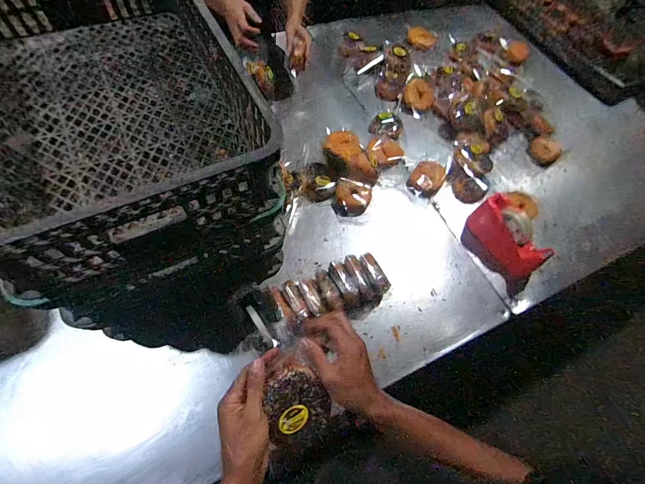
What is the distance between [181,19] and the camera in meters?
0.71

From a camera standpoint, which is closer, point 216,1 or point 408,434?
point 408,434

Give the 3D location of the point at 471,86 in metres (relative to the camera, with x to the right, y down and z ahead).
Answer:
(0.455, -0.476, 0.998)

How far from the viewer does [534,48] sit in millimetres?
1129

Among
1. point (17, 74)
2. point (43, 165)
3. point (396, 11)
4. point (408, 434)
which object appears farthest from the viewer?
point (396, 11)

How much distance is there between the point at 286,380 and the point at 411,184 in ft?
2.12

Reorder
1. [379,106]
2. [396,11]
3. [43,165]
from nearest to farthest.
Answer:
1. [43,165]
2. [379,106]
3. [396,11]

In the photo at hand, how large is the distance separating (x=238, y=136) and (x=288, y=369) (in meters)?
0.41

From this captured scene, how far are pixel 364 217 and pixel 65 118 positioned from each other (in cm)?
64.2

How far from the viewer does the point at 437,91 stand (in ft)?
3.42

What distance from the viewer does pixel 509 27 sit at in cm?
115.7

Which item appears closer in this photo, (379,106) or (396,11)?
(379,106)

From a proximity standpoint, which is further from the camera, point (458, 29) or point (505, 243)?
point (458, 29)

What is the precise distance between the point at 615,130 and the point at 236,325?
3.508 feet

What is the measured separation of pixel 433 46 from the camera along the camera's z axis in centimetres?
114.5

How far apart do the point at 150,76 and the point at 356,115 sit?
61.0 centimetres

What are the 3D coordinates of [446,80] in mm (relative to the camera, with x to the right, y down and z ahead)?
(397, -518, 1048)

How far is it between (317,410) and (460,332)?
44.5 cm

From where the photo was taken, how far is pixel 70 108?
0.59 m

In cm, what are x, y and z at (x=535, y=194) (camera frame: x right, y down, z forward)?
(60.1, -13.5, 92.1)

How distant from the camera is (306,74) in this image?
3.284 feet

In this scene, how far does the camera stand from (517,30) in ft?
3.79

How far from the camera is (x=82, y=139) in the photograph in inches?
22.14
